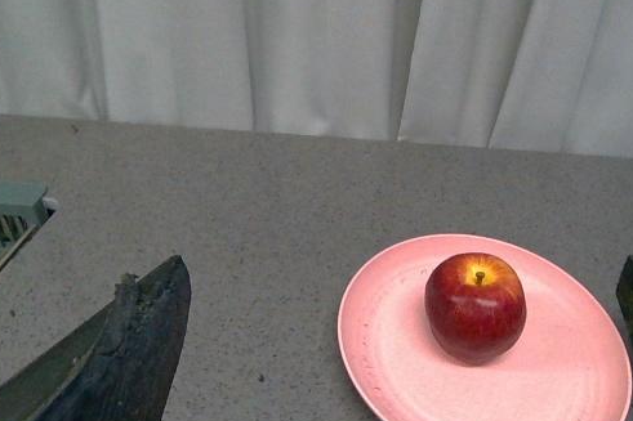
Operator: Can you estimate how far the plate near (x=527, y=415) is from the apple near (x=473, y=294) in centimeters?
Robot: about 10cm
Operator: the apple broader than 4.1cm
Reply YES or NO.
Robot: YES
